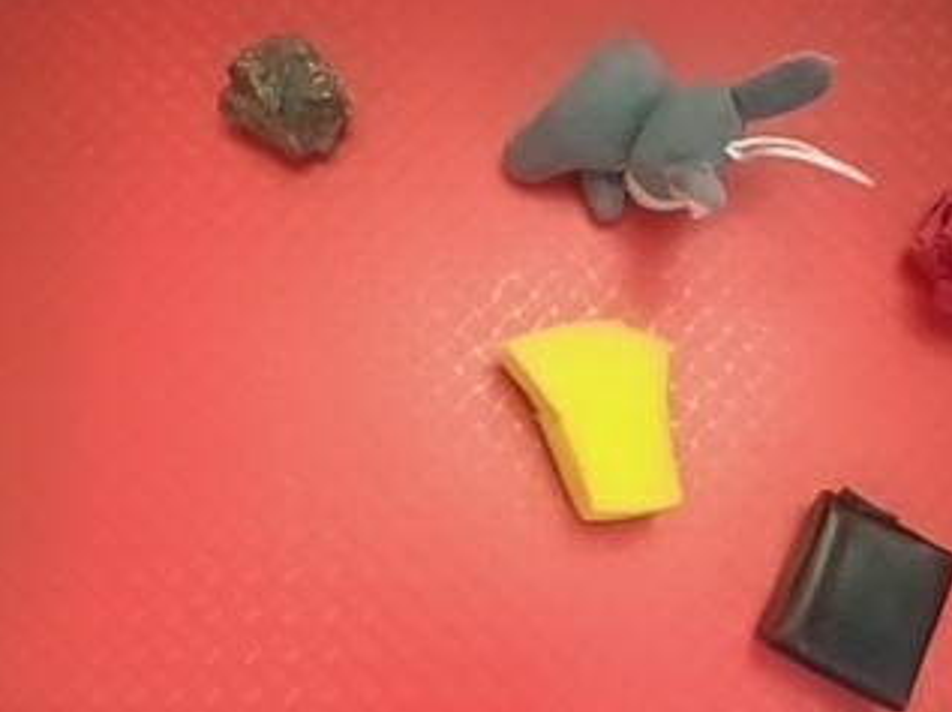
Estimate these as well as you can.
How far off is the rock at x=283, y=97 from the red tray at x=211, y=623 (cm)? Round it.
15 centimeters.
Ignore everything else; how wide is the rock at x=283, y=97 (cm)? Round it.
4 centimeters.
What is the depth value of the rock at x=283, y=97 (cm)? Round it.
28 centimeters.
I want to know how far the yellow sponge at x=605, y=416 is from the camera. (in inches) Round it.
10 inches.
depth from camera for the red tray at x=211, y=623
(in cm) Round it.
28 centimeters.
